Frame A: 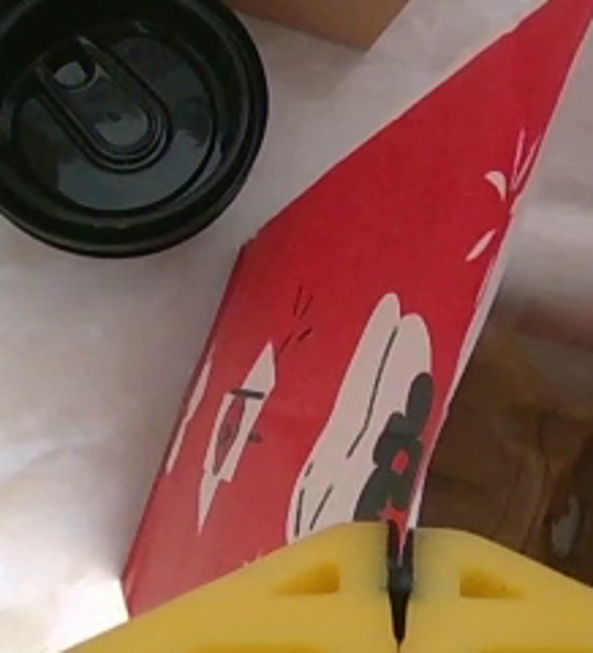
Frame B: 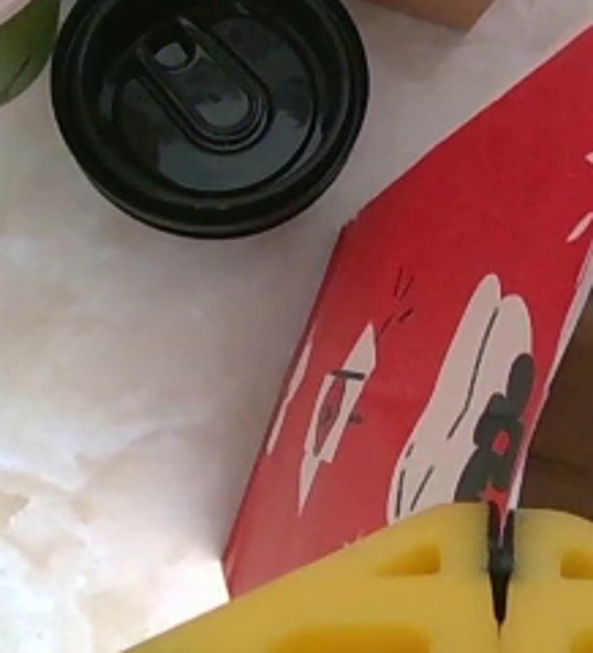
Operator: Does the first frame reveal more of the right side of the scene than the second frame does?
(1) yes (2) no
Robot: 1
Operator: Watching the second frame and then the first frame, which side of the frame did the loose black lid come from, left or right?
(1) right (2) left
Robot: 1
